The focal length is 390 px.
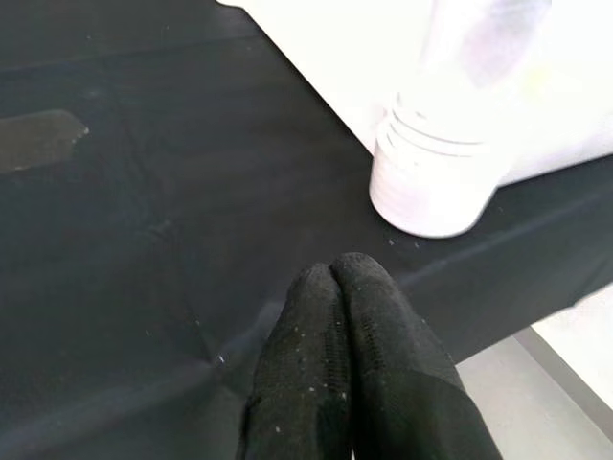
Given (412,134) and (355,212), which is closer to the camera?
(412,134)

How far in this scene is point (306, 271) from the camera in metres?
0.089

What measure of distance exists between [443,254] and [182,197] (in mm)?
154

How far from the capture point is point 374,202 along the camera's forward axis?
217 millimetres

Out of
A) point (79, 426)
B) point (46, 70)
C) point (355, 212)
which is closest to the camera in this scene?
point (79, 426)

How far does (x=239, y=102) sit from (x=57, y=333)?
0.201 m

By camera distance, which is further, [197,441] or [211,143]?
[211,143]

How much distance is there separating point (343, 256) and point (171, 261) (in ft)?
0.427

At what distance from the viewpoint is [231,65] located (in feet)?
1.133

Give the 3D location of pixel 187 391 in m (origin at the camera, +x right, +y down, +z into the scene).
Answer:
(-0.049, 0.065, 0.159)

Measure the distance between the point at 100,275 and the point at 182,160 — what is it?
0.096 metres

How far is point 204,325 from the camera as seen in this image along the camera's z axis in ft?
0.576

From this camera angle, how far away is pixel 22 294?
0.179m

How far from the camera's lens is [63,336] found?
0.202 m

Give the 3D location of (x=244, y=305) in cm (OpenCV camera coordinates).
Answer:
(-3.0, 3.5, 18.5)

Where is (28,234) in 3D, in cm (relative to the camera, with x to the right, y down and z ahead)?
(-14.5, 0.1, 20.1)

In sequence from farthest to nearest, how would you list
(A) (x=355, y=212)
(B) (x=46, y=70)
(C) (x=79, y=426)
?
1. (B) (x=46, y=70)
2. (A) (x=355, y=212)
3. (C) (x=79, y=426)

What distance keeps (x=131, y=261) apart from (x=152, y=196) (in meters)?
0.049

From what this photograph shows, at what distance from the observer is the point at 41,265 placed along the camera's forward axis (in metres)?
0.188

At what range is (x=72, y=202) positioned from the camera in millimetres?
220

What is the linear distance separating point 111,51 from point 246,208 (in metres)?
0.235

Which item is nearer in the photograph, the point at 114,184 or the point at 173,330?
the point at 173,330

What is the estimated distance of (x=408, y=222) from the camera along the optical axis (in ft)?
0.686
